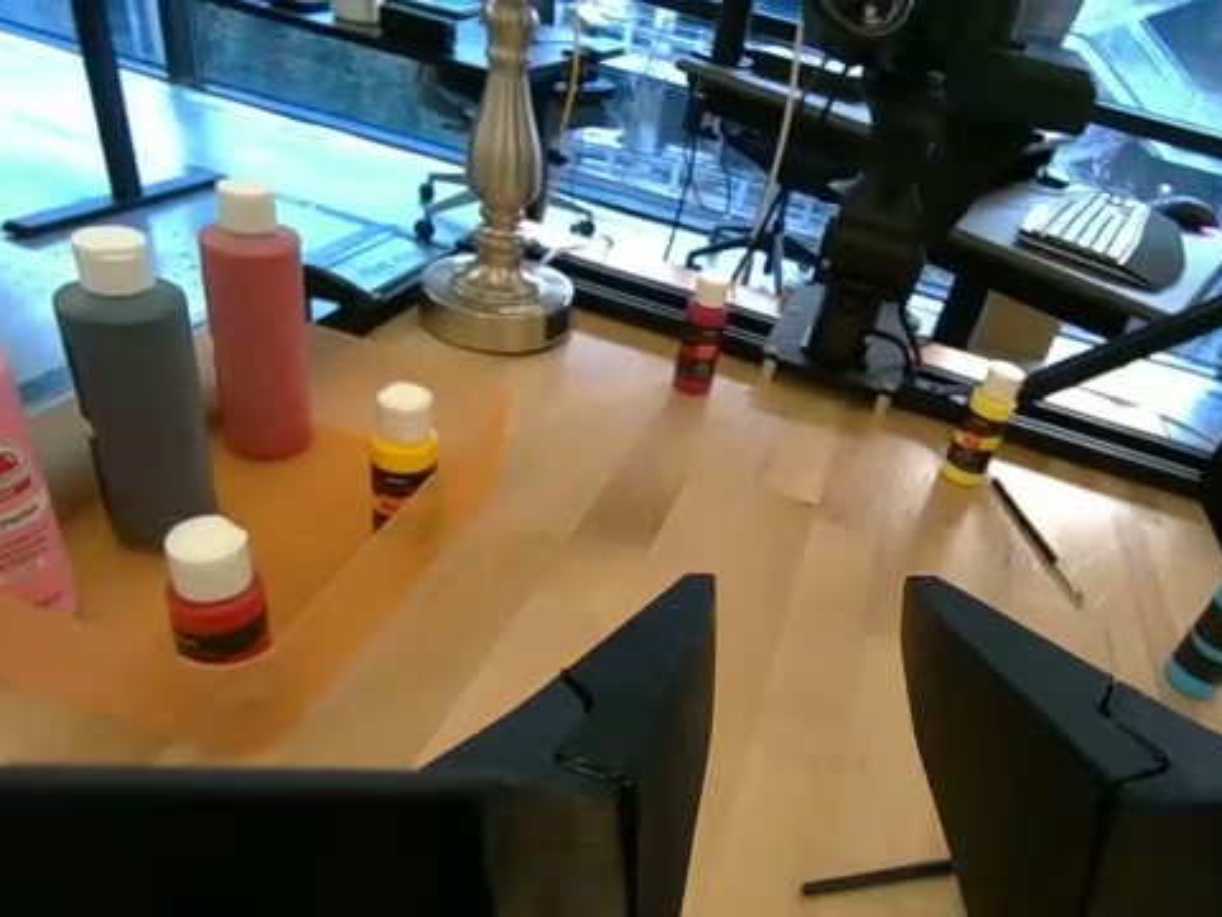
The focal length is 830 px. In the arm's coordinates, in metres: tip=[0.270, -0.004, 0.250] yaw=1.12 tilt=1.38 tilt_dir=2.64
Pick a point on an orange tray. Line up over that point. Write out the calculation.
Orange tray: pixel (92, 663)
Where the gripper would land: below the picture
Gap right in the picture ~ -0.215 m
Gap up in the picture ~ 0.150 m
Picture right, in the arm's axes = (cos(yaw), sin(yaw)) = (cos(1.12), sin(1.12)) = (0.436, 0.900)
Picture up, in the arm's axes = (-sin(yaw), cos(yaw)) = (-0.900, 0.436)
Move = gap right * picture right + gap up * picture up = -0.215 * (0.436, 0.900) + 0.150 * (-0.900, 0.436) = (-0.229, -0.128) m
New position = tip + move = (0.270, -0.004) + (-0.229, -0.128) = (0.041, -0.132) m
Distance to move = sqrt((-0.229)**2 + (-0.128)**2) = 0.262 m
Already lined up (within 0.02 m)? 0.262 >= 0.02, so no
